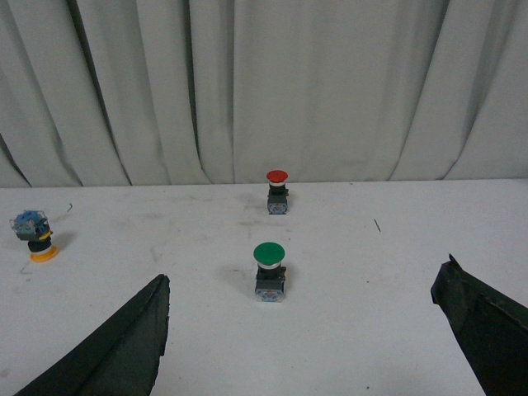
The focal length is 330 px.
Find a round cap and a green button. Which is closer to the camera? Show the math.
Round cap: pixel (275, 176), depth: about 57.9 cm
Green button: pixel (268, 253), depth: about 41.2 cm
Depths: 41.2 < 57.9
Answer: green button
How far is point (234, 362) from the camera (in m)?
0.363
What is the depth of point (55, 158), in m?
0.675
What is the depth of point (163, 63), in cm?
55.2
